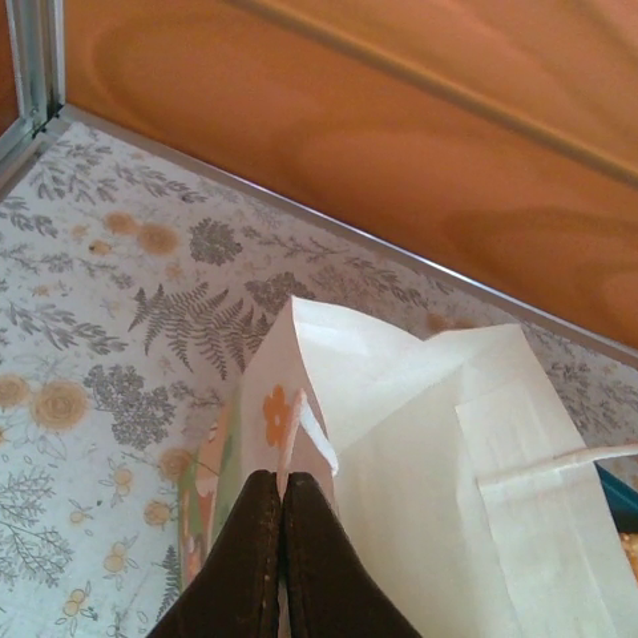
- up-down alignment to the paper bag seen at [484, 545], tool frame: down 12 centimeters
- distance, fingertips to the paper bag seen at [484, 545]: 17 centimeters
